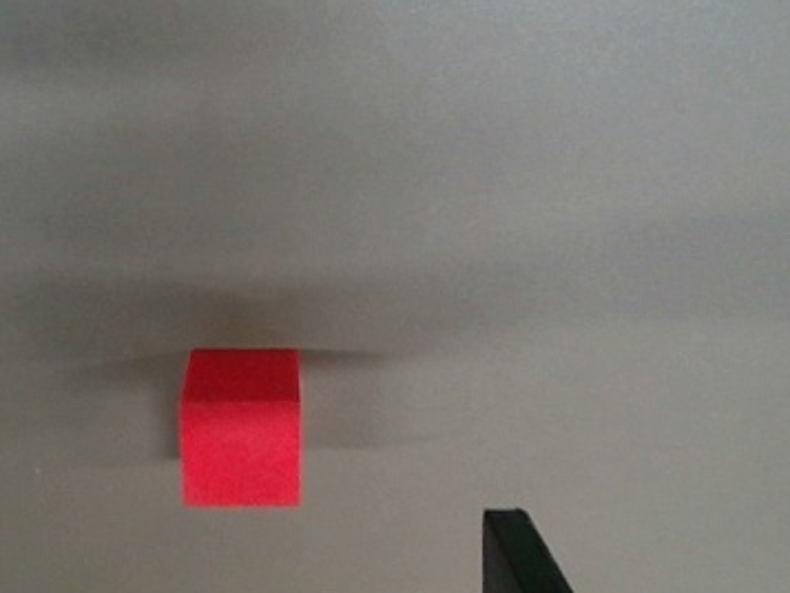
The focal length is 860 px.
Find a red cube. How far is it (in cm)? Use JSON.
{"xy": [242, 403], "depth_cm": 24.5}
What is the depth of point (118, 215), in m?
0.262
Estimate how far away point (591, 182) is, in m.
0.260
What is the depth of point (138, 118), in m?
0.253
